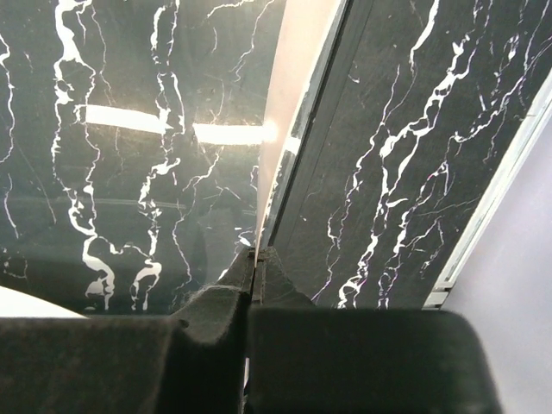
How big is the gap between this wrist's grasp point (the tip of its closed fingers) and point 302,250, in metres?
0.225

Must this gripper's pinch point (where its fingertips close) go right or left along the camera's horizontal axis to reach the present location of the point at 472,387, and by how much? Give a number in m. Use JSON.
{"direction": "right", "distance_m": 0.023}

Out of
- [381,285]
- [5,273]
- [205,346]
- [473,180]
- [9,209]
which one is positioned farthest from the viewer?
[381,285]

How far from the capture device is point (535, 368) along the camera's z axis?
0.414m

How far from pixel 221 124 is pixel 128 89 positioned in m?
0.069

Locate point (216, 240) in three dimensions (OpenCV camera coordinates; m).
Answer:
(-0.053, 0.030, 0.337)

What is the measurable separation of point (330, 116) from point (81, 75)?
7.17 inches

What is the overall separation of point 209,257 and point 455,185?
260mm

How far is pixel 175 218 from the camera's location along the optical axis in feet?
1.031

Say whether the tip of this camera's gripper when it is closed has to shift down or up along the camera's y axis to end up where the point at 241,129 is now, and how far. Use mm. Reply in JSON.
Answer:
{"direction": "up", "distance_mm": 79}

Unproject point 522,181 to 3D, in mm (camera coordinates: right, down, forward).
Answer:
(289, -30, 435)

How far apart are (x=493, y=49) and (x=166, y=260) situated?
0.337 meters

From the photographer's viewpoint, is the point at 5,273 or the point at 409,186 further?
the point at 409,186

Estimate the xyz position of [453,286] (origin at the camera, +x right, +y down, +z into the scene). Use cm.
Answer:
(24.5, 11.0, 51.2)

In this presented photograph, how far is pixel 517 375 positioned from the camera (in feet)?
1.420

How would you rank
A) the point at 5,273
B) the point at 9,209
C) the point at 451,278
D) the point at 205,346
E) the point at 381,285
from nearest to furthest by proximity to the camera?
the point at 205,346
the point at 9,209
the point at 5,273
the point at 381,285
the point at 451,278

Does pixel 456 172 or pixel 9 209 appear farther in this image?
pixel 456 172

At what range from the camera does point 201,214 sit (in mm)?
319

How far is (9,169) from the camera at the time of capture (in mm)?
259

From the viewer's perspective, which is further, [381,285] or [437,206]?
[381,285]

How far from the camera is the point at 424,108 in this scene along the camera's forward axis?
0.328 metres

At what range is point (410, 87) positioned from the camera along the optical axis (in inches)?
12.38

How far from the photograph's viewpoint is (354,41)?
0.915 ft

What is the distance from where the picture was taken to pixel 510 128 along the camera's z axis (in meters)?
0.367

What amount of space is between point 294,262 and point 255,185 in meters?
0.101

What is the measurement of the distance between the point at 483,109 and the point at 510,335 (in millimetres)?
278

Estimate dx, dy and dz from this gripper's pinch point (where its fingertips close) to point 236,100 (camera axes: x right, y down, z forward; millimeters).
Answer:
(-22, -98, 130)
